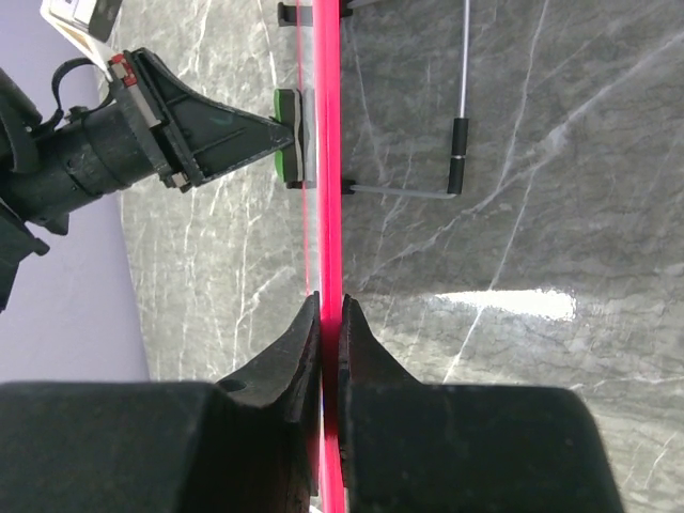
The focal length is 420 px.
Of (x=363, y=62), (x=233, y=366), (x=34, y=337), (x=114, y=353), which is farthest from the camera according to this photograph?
(x=114, y=353)

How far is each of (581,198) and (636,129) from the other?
0.048 metres

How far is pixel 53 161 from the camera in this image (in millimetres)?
289

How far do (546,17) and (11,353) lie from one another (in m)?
0.863

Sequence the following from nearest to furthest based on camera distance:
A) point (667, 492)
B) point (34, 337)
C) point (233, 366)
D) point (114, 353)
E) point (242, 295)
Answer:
point (667, 492) → point (242, 295) → point (233, 366) → point (34, 337) → point (114, 353)

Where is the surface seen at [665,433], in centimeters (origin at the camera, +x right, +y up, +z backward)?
(19.9, -11.3, -26.2)

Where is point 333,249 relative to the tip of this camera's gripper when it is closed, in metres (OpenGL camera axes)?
(0.001, 0.020, 0.045)

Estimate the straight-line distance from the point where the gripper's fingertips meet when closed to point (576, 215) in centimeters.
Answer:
19.8

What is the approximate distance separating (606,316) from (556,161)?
0.347ft

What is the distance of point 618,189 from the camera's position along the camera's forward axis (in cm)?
25.2

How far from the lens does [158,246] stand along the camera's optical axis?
68.0 cm

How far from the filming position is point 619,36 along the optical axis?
9.29 inches

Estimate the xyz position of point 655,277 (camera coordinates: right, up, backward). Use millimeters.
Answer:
(183, -14, -248)

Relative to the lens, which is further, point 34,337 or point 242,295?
point 34,337

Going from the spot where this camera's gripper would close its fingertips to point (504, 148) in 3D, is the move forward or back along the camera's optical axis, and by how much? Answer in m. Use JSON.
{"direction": "forward", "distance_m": 0.141}

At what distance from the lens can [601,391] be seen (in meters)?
0.282

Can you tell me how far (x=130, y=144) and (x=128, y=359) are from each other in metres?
0.668

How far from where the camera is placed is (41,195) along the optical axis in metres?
0.294

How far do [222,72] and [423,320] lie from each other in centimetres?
35.6

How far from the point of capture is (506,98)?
28.3 centimetres

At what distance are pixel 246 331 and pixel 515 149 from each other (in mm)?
411

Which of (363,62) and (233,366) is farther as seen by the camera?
(233,366)

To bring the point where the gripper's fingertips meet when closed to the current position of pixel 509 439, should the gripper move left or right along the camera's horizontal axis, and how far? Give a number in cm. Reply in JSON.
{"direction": "right", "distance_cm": 1.7}

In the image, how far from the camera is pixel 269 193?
467mm

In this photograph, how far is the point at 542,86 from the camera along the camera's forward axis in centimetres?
26.7

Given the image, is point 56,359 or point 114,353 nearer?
point 56,359

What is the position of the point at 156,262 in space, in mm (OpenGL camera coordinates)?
(-324, -13, -699)
